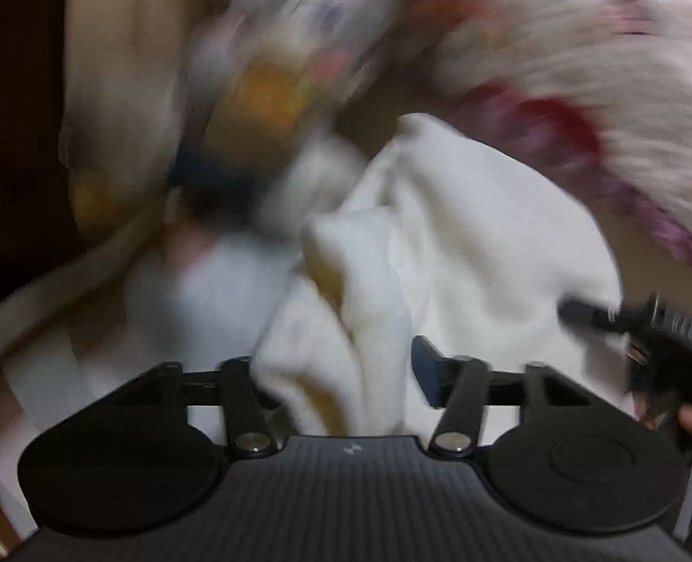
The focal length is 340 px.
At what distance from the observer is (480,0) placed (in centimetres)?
27.1

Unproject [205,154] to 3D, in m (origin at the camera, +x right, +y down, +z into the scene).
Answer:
(-0.133, -0.117, 0.288)

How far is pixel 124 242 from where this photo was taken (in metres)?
0.246

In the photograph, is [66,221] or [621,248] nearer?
[66,221]

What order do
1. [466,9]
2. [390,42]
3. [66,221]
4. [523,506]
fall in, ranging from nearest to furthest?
[523,506]
[66,221]
[466,9]
[390,42]

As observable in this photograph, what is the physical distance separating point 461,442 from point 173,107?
29.3 centimetres

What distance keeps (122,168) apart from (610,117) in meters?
0.512

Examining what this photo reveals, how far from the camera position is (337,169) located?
0.344 meters

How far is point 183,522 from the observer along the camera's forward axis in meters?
0.041

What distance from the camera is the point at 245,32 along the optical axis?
26.5cm

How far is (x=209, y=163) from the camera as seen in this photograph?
0.301 metres

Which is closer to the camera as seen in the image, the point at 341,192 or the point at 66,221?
the point at 66,221

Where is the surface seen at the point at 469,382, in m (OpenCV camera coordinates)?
(0.034, 0.028, 0.087)

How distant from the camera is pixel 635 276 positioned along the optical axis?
370 mm

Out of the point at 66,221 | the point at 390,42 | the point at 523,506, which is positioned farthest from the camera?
the point at 390,42

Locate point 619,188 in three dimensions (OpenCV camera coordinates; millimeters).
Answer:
(343, -112, 318)

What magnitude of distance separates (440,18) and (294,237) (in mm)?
296

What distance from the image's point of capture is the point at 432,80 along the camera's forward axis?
362 millimetres

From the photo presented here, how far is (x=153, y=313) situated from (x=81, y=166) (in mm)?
145

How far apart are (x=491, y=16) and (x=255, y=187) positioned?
1.105 ft

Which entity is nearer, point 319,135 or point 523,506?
point 523,506

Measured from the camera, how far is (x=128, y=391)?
0.076m

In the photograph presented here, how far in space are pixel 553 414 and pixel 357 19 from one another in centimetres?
36.7
